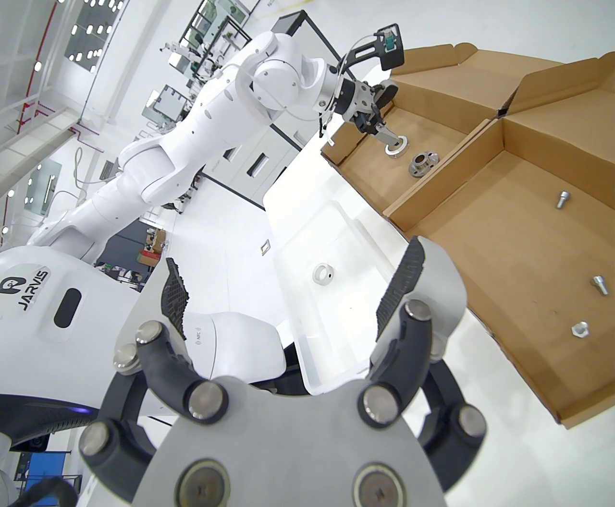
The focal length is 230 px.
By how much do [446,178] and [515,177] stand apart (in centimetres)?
9.6

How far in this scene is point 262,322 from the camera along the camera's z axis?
0.626 m

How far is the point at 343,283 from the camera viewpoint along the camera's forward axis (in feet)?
1.584

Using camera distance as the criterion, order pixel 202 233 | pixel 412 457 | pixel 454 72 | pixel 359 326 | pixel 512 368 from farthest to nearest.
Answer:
1. pixel 202 233
2. pixel 454 72
3. pixel 359 326
4. pixel 512 368
5. pixel 412 457

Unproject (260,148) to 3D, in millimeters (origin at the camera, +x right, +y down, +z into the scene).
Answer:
(-156, -462, 1083)

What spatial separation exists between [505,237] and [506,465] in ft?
0.911

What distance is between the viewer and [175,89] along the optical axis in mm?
4906

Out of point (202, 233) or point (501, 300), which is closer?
point (501, 300)

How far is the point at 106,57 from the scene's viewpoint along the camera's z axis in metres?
4.387

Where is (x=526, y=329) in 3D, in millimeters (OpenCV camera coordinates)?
(283, 100, 251)

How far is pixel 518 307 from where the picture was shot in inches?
10.44

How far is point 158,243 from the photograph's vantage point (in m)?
4.752

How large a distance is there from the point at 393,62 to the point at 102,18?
676.3cm

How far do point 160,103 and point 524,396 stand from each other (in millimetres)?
6422

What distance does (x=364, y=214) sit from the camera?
50.9 cm

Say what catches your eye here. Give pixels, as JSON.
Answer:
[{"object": "nut", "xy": [579, 328]}]

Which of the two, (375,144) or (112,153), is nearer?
(375,144)

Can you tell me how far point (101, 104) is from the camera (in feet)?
15.898
